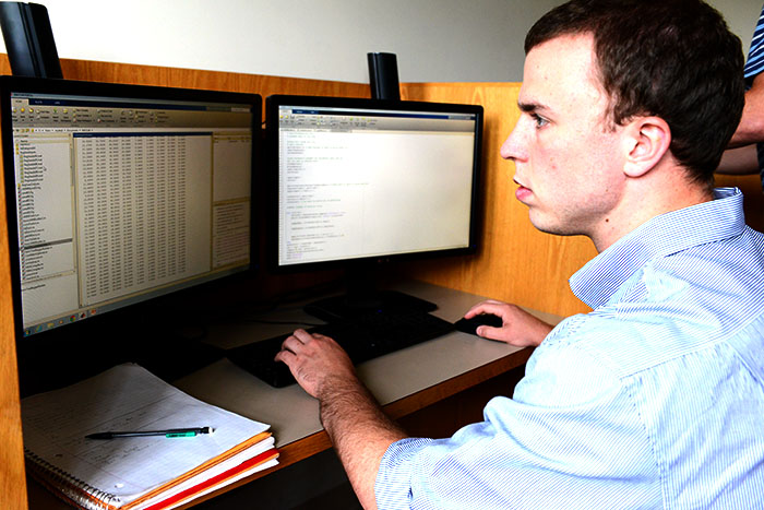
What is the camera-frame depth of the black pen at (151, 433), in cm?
89.1
